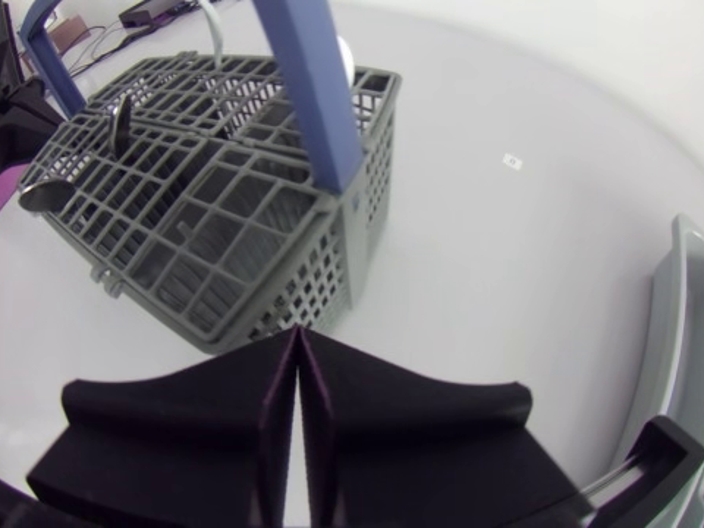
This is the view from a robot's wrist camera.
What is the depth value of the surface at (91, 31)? 78.8 centimetres.
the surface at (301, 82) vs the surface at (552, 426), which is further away The surface at (552, 426).
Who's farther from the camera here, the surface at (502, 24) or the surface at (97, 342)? The surface at (502, 24).
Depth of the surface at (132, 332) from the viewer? 21.2 centimetres.
